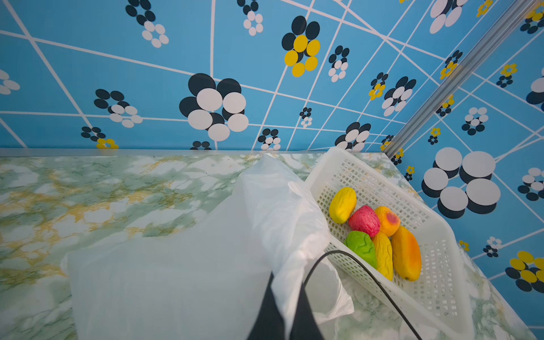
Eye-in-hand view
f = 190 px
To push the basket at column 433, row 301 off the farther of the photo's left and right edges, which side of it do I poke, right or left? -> right
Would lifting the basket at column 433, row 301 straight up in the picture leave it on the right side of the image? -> yes
